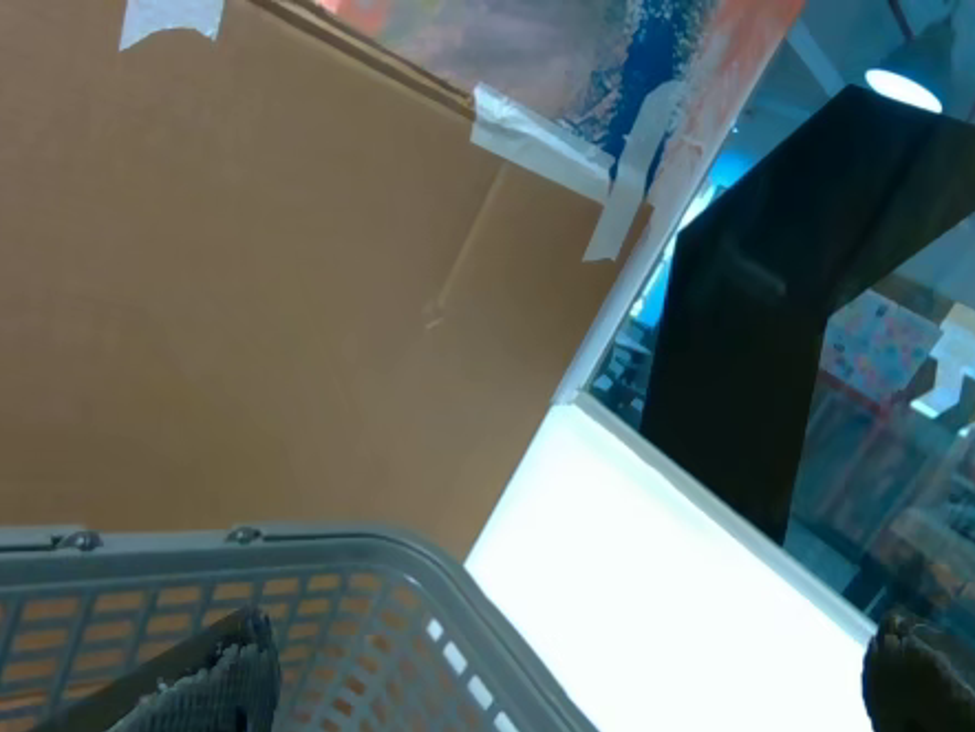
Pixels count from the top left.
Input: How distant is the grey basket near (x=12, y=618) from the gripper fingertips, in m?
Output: ~0.442 m
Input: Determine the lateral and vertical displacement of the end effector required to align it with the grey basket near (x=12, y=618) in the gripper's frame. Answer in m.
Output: 0.311 m to the left and 0.213 m down
